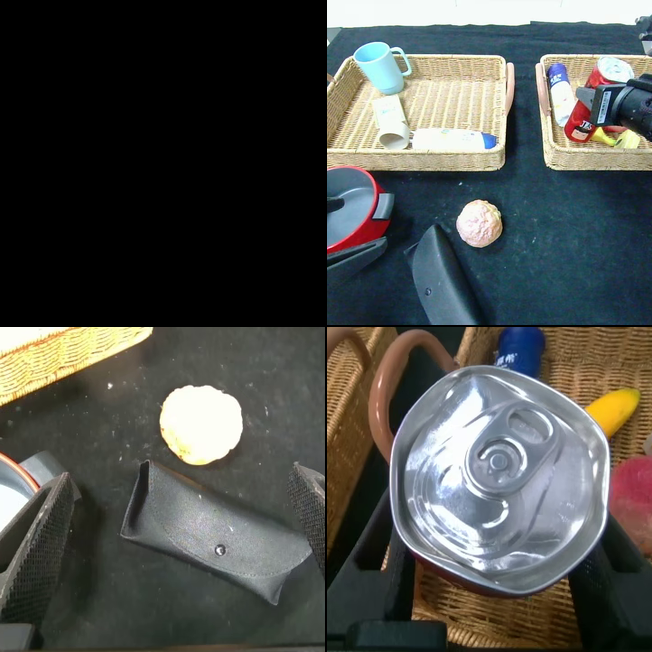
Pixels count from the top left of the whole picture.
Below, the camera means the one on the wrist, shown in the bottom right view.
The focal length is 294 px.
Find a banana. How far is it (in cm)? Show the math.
Pixel: (611, 407)
Endpoints: (606, 394), (627, 419)
Span in pixels = √((627 - 606)² + (419 - 394)²) = 33 px
True span ≈ 2.9 cm
Distance from the camera = focal length · true span / span in pixels = 294 · 2.9 / 33 = 25.8 cm
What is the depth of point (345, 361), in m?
0.371
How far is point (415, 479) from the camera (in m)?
0.093
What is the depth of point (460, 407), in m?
0.097
